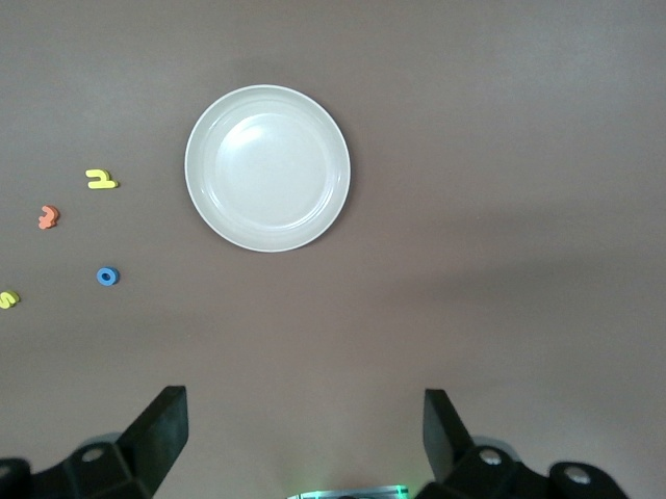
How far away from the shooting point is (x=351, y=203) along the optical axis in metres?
0.52

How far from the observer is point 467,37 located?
1.541ft

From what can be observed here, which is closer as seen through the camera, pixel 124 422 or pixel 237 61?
pixel 237 61

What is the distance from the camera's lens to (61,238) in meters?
0.53

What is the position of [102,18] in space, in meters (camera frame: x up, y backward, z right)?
(0.267, -0.457, -0.267)

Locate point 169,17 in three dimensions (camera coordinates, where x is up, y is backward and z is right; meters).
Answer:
(0.269, -0.458, -0.191)

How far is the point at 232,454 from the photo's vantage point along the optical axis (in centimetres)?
62.8

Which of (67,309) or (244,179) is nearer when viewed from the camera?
(244,179)

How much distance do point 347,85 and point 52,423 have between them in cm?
65.3

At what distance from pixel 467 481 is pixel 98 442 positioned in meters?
0.10

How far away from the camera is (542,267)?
1.800 ft

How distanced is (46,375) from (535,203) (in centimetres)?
73.0

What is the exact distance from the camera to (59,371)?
0.58 metres

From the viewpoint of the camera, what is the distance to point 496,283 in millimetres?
554

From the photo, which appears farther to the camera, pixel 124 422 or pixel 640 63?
pixel 124 422

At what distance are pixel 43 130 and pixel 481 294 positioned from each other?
0.60 m

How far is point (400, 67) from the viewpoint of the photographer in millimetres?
477

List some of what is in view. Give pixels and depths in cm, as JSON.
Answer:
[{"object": "beige plate", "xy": [267, 169], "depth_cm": 50.2}]
